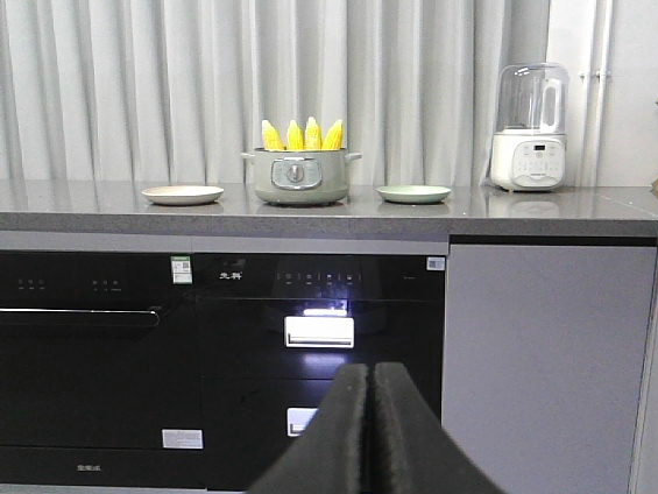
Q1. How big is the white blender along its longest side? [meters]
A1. about 0.36m

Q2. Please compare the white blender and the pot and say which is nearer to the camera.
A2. the pot

